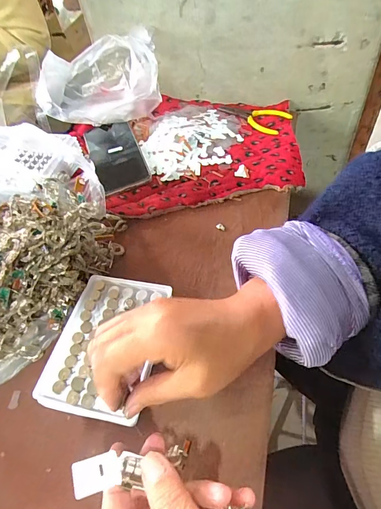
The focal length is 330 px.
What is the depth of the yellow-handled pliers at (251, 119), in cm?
54.9
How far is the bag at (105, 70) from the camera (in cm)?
54.6
